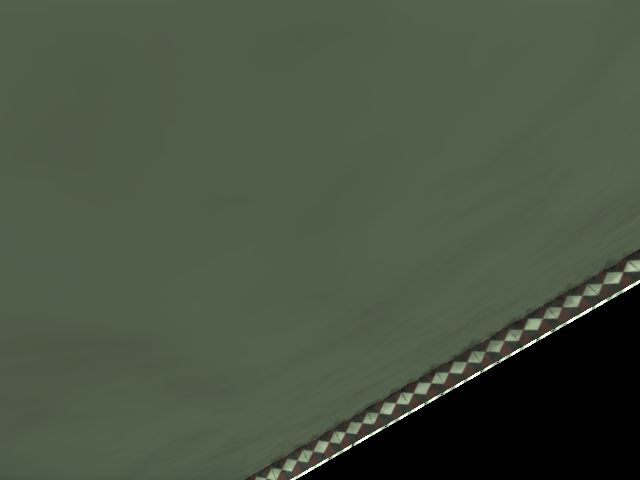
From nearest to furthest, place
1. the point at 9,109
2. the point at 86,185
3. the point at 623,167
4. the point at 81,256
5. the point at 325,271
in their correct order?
the point at 9,109 < the point at 86,185 < the point at 81,256 < the point at 325,271 < the point at 623,167

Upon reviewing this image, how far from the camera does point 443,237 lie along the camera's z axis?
28.9cm

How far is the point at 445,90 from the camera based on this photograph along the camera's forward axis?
0.149 m

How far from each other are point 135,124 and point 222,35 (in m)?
0.037

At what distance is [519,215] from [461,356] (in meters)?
1.505

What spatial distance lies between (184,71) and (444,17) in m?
0.092

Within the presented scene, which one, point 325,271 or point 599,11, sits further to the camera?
point 325,271

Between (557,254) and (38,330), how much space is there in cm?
73.0

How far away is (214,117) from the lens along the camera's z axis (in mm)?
110

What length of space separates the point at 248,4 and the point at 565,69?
0.174 meters

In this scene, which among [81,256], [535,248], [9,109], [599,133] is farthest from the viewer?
[535,248]

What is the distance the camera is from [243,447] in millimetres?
758

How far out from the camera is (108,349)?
19.1 centimetres

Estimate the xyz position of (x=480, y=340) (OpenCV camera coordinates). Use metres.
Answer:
(0.701, 0.439, 1.470)

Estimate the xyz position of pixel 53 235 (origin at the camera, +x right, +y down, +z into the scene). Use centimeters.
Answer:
(-9.3, -0.2, 11.8)

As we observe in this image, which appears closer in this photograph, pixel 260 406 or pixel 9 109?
pixel 9 109

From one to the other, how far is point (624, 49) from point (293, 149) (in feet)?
0.654

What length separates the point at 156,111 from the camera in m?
0.100

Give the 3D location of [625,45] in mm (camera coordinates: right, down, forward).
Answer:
(167, -106, 184)

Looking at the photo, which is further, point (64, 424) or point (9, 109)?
point (64, 424)

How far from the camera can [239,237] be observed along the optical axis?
6.48 inches

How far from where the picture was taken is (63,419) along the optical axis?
0.235 meters

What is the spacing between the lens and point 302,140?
134 millimetres
